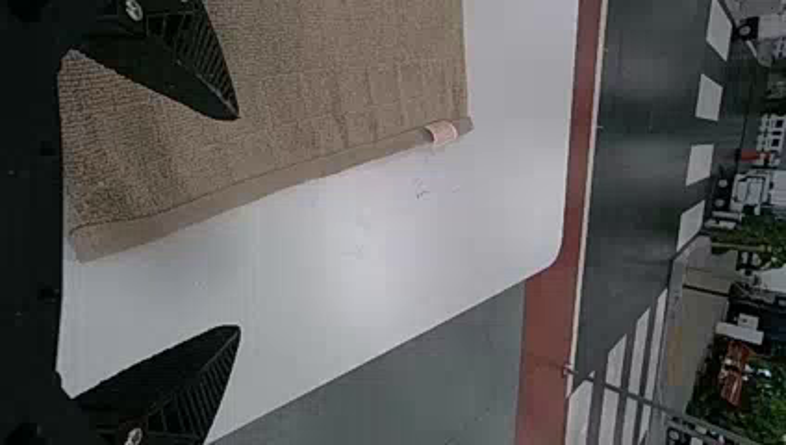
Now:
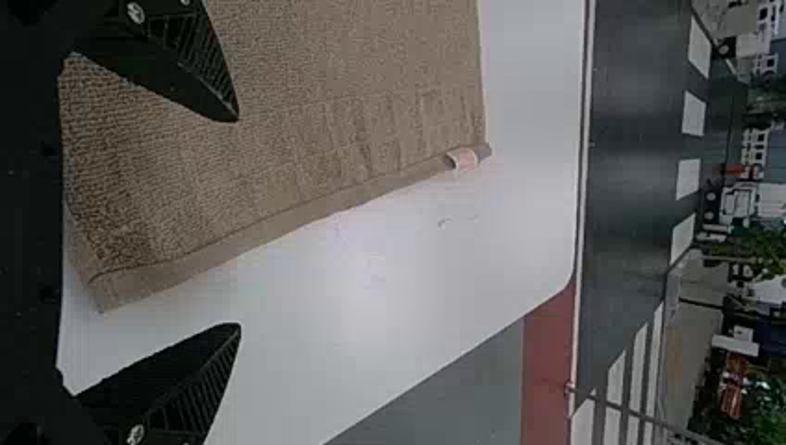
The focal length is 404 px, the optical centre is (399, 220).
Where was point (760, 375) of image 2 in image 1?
[763, 363]
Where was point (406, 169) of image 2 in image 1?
[383, 141]
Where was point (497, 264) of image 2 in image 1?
[479, 237]
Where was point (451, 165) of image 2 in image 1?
[430, 139]
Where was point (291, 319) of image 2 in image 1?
[267, 279]
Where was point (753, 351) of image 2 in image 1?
[757, 339]
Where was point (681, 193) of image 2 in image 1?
[691, 179]
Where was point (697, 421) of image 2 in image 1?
[696, 406]
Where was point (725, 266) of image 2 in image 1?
[733, 253]
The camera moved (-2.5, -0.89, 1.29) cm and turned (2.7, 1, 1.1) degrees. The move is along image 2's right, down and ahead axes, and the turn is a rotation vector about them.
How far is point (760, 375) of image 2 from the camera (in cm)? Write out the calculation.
In image 1: (763, 363)
Lens distortion: small
Corrected for the turn = (763, 363) rotated by (-2.7, -1, -1.1) degrees = (759, 375)
Disparity in x = 759 − 760 = -1 px, too small to triangulate
Depth by eye ≈ 930.8 cm
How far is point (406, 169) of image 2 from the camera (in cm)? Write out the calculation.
In image 1: (383, 141)
Lens distortion: small
Corrected for the turn = (383, 141) rotated by (-2.7, -1, -1.1) degrees = (375, 161)
Disparity in x = 375 − 406 = -31 px
Pixels from centre = 375 − 399 = -24 px
Depth = (focal length × move right − pixels from centre × move ahead) ÷ disparity = (404 × (-2.5) − (-24) × 1.29) ÷ (-31) = (-1010 − (-30.96)) ÷ (-31) = -979.04 ÷ (-31) = 31.6 cm
